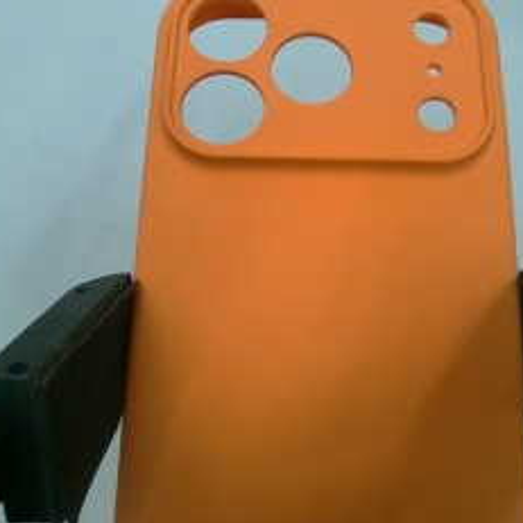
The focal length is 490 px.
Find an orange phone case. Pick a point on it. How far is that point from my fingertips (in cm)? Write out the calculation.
Where the fingertips would meet: at (313, 304), depth ≈ 11.4 cm
Orange phone case: at (327, 426), depth ≈ 8.1 cm
Ahead = object depth - fingertip depth = 8.1 - 11.4 = -3.3 cm
Right of the fingertips ≈ -0.1 cm
Down from the fingertips ≈ 1.8 cm
Total distance = √(ahead² + right² + down²) = √((-3.3)² + (-0.1)² + 1.8²) = 3.8 cm
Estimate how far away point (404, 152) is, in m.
0.089
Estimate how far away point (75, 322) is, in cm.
7.1
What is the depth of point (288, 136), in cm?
9.0
